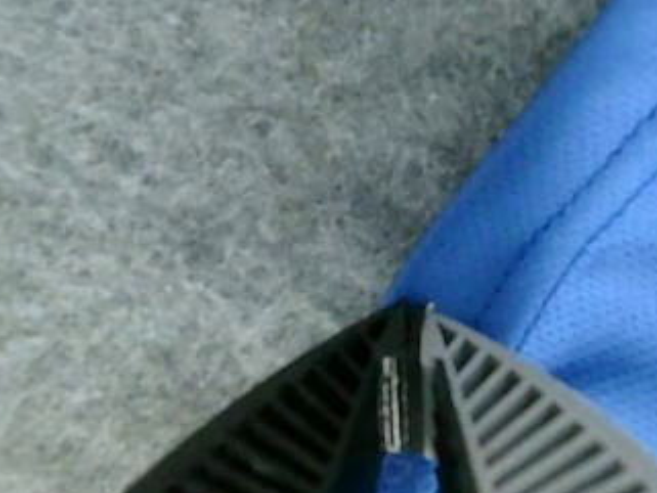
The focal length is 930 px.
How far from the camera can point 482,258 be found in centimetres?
12.6

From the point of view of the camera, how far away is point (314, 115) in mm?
127

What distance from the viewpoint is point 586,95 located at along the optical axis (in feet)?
0.396

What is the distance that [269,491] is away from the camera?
9.5cm

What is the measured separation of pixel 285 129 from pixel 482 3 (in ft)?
0.104

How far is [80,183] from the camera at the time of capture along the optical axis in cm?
13.2

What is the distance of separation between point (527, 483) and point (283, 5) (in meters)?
0.068

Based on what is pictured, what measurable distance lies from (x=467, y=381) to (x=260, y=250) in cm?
3.8

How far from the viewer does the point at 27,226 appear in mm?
135

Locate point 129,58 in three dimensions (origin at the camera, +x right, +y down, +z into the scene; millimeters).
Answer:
(-26, -25, 126)

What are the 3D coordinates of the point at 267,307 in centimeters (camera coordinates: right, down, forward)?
(-0.9, 0.9, 13.5)

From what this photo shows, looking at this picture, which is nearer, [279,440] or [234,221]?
[279,440]

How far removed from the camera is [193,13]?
0.407ft

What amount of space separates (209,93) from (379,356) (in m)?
0.042

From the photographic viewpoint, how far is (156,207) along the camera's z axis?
0.435ft

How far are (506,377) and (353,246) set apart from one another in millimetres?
33

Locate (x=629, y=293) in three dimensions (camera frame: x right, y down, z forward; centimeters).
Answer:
(4.2, 0.7, 12.7)

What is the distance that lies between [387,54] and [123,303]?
0.170 feet

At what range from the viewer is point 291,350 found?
137 millimetres
